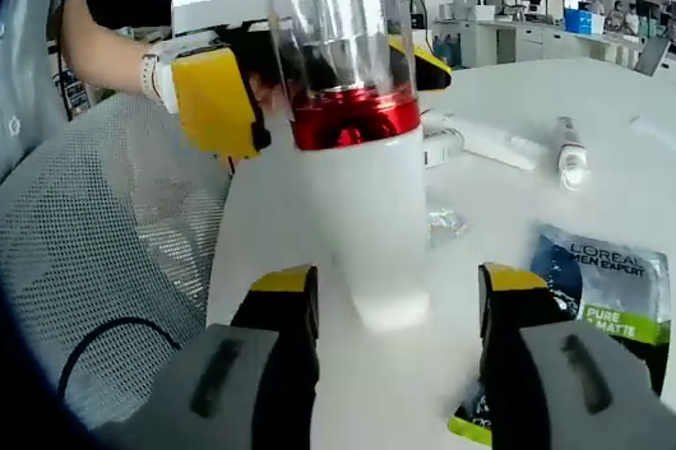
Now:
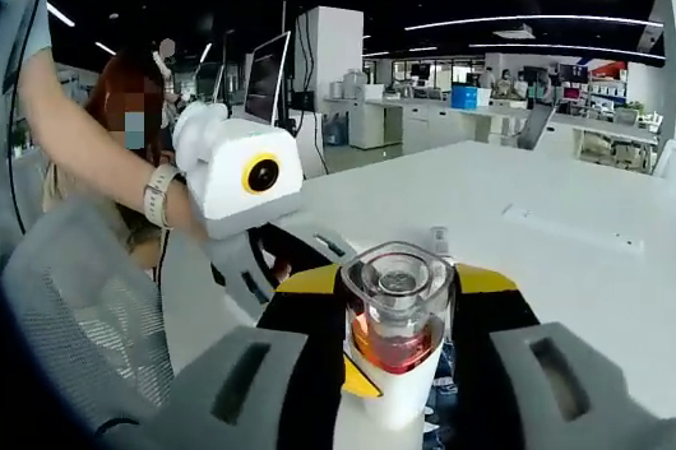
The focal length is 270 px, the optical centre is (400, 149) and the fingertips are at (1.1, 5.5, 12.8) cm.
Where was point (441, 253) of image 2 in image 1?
[573, 142]
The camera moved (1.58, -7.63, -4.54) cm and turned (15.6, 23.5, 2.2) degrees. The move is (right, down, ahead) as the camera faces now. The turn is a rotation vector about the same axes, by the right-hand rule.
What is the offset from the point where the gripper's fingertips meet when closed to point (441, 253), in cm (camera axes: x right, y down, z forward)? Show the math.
Same point in image 1: (573, 142)
Lens distortion: too large to triangulate
Depth by eye ~ 32.6 cm
Right of the camera ~ 5.4 cm
Down from the camera ~ 13.4 cm
Offset = (right, down, depth) - fingertips = (5.4, 13.4, 32.6) - (1.1, 5.5, 12.8) = (4.3, 7.9, 19.8) cm
Would closing now pinch that exact spot? no
